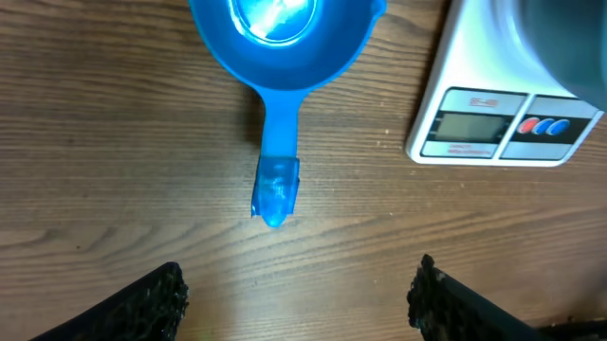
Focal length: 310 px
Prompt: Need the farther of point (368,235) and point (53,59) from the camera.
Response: Point (368,235)

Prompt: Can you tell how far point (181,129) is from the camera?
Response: 20.3 cm

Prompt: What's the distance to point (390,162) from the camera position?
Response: 24.8 cm

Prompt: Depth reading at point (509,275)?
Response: 35.4 cm

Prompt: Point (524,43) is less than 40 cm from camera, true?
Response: Yes

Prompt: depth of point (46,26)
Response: 16.3 cm

